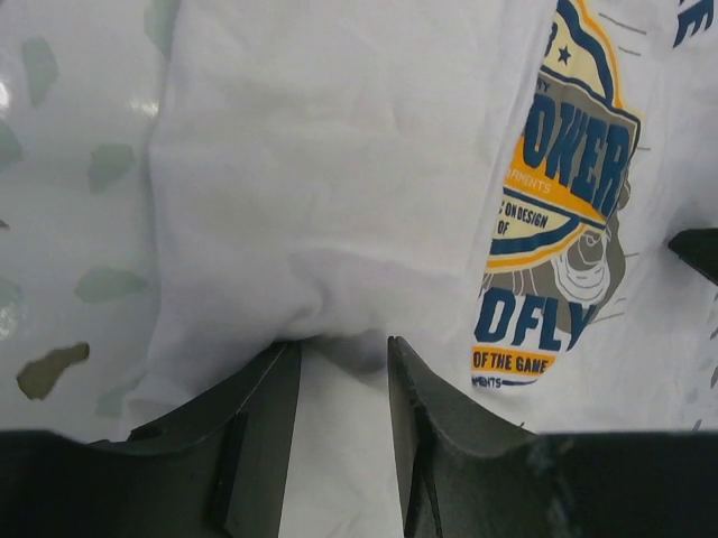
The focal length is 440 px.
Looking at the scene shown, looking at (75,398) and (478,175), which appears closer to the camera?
(75,398)

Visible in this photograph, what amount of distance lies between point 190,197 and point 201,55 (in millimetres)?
39

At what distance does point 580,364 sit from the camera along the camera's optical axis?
24.7 cm

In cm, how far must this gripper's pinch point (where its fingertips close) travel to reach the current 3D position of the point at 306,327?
1.4

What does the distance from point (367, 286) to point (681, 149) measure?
214mm

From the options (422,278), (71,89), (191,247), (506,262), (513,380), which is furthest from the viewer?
(513,380)

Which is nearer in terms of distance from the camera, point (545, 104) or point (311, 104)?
point (311, 104)

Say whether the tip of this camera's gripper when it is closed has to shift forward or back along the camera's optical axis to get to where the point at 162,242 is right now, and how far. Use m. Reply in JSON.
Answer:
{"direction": "back", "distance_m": 0.025}

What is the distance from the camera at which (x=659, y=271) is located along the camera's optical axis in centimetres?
26.7

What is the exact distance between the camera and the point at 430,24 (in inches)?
5.88

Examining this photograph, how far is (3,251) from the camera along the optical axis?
10.7 cm

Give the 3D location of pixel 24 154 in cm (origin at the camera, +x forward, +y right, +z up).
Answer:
(10.4, -8.3, 2.9)

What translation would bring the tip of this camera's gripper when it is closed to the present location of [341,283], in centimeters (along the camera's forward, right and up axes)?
(0.6, 0.0, 2.1)

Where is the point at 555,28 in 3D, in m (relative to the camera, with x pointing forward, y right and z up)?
(0.177, 0.078, 0.100)

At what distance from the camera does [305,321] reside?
0.151 metres

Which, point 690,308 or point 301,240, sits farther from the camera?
point 690,308

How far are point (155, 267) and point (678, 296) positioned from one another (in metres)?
0.314

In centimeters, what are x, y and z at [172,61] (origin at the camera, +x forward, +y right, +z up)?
(11.5, -5.1, 5.6)

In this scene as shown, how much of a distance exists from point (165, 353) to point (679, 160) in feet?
0.927

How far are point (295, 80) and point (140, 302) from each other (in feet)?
0.261

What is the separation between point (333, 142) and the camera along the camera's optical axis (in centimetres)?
14.3

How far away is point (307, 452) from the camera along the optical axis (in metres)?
0.164

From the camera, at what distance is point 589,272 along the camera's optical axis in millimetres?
229

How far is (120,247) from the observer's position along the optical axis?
119 mm

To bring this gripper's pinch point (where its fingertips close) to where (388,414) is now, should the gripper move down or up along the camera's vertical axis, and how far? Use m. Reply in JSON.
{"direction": "down", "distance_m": 0.034}

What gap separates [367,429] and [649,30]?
22.7 centimetres

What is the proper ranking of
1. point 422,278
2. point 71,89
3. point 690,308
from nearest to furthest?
point 71,89 < point 422,278 < point 690,308
